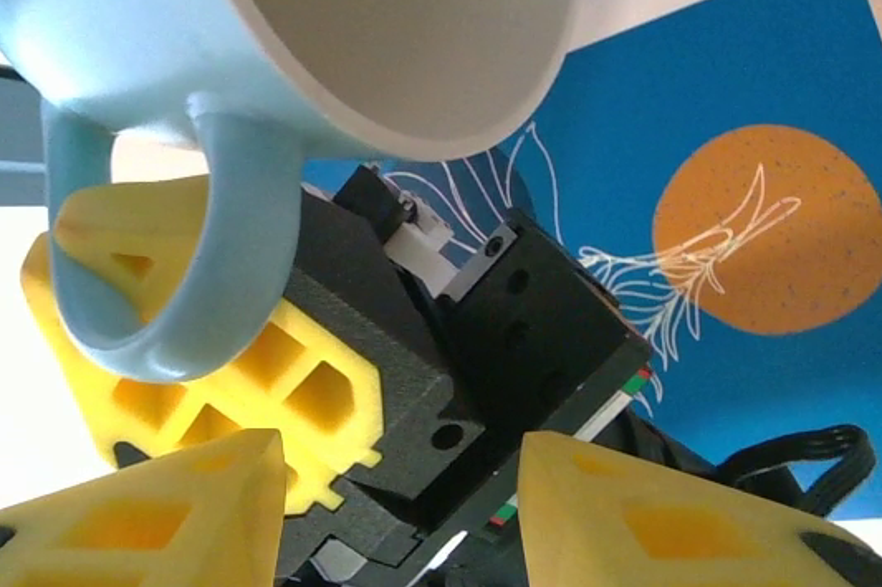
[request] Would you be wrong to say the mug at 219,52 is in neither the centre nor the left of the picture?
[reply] Yes
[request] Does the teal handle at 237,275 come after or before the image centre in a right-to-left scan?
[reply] After
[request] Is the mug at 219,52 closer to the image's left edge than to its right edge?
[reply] Yes
